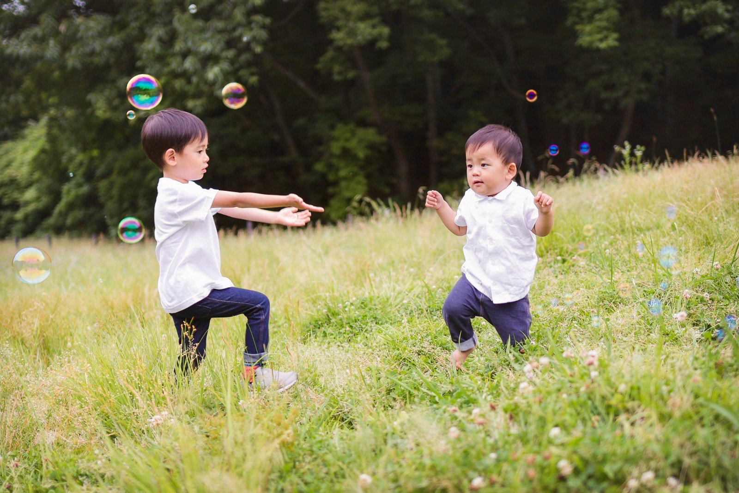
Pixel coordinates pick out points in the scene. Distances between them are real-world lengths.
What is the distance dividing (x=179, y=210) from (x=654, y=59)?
1388cm

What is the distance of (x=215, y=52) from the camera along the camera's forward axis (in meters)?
10.4

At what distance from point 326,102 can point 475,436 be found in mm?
14712

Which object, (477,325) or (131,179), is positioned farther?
(131,179)

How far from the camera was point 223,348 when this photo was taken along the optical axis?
333cm

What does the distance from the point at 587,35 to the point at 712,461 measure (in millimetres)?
12162

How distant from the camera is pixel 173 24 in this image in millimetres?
10758

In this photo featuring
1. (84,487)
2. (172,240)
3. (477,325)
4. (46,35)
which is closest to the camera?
(84,487)

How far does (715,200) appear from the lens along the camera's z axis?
417cm

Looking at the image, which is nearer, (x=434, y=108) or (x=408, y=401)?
(x=408, y=401)

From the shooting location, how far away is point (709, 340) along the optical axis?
254cm

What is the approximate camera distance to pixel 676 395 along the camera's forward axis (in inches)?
73.9

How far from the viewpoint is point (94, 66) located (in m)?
12.9

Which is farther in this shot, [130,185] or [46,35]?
[130,185]

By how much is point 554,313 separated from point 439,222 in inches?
120

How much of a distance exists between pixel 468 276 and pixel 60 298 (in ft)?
13.9

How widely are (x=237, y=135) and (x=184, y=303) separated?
47.4 ft

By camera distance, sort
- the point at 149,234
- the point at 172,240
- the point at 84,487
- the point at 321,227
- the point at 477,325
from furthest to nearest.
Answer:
the point at 149,234 > the point at 321,227 > the point at 477,325 > the point at 172,240 > the point at 84,487

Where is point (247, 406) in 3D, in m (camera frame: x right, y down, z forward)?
(-0.58, 0.76, 2.47)

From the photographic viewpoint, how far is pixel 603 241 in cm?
454

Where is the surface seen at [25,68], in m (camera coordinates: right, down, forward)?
(-8.54, -4.43, 12.89)

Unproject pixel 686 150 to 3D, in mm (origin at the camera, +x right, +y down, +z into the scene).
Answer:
(8261, -2491, 13523)

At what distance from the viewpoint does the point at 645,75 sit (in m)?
15.0
